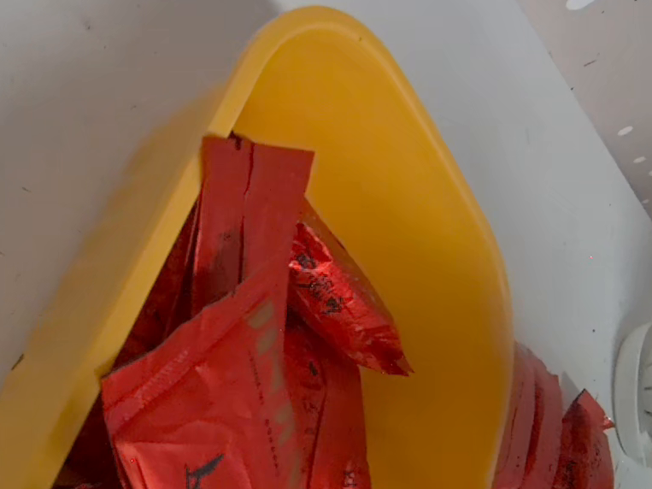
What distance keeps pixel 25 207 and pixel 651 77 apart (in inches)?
22.66

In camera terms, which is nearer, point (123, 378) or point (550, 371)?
point (123, 378)

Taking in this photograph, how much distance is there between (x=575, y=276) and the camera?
0.526m

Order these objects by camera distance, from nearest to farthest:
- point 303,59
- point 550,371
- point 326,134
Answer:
point 303,59 < point 326,134 < point 550,371

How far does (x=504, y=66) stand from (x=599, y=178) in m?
0.178

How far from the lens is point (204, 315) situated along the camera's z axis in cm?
12.3

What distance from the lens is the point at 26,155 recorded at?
0.524 ft

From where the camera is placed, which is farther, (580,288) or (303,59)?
(580,288)

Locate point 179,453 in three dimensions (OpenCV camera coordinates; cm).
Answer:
(-3.0, 4.2, 11.7)

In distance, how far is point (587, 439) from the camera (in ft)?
1.511

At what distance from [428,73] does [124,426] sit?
0.301 meters

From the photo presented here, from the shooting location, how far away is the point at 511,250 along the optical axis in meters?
0.435

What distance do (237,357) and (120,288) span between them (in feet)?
0.117

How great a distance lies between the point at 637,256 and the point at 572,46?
0.655 feet

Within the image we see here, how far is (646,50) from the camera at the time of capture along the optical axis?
23.13 inches

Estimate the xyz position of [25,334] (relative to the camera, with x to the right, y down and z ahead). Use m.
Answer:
(-0.087, 0.024, 0.152)

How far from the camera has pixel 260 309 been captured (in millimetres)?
140

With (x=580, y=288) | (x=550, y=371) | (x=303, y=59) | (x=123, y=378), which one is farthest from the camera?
(x=580, y=288)

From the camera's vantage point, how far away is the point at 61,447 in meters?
0.092

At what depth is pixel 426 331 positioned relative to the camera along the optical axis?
251 millimetres

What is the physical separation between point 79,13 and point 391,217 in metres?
0.129

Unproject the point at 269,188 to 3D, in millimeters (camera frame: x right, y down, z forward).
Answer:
(-15, -13, 148)
